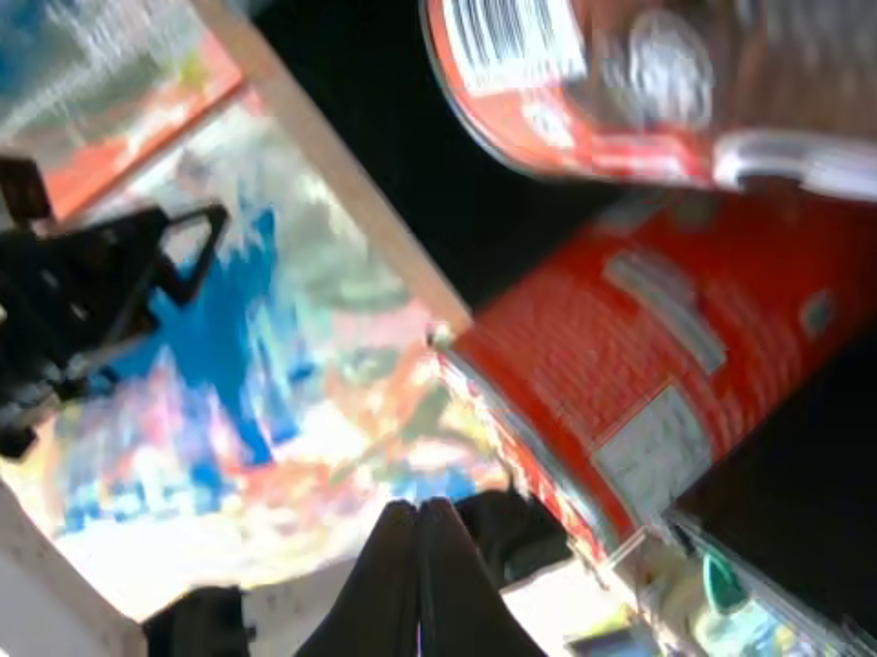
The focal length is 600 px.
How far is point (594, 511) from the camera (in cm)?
13.4
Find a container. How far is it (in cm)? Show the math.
Position in the image: (629, 362)
Opposite edges: (513, 462), (816, 197)
Size in pixels = √((816 − 513)² + (462 − 197)²) = 403 px
Physical size ≈ 9.4 cm
Distance = focal length × physical size ÷ size in pixels = 600 × 9.4 ÷ 403 = 14.0 cm
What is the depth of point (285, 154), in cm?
114.1
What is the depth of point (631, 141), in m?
0.074
